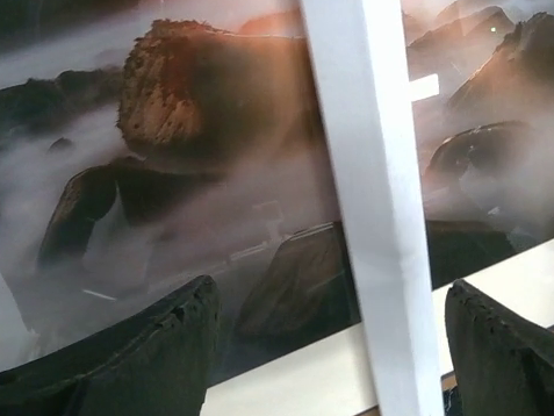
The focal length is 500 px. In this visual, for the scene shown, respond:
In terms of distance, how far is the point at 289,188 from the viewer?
177 mm

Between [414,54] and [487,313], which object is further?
[414,54]

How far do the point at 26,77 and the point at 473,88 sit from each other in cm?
14.1

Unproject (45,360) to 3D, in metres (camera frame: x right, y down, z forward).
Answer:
(-0.039, 0.026, 0.089)

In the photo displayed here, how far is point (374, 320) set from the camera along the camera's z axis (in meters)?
0.199

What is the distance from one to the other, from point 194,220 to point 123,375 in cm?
9.4

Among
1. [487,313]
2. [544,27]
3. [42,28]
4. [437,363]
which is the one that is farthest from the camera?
[437,363]

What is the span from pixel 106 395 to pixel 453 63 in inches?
5.77

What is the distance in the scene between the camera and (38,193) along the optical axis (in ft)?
0.541

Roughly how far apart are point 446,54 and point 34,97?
0.129 m

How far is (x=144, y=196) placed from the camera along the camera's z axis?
0.170 meters

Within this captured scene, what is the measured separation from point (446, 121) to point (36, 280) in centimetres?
15.1

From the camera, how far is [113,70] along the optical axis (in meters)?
0.154

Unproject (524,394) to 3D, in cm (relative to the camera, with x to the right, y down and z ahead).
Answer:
(4.2, 3.2, 8.0)

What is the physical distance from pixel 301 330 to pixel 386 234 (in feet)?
0.182

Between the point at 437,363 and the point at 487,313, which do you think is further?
the point at 437,363

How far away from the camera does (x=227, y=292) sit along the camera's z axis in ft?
0.622

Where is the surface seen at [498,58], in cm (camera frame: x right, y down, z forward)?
(7.8, -5.3, 17.0)

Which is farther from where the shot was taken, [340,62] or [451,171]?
[451,171]

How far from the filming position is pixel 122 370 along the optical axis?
0.279 feet

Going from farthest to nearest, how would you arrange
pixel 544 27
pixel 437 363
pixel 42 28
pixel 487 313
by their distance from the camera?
pixel 437 363 → pixel 544 27 → pixel 42 28 → pixel 487 313

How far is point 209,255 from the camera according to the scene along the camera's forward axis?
183 mm

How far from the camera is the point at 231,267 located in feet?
0.610
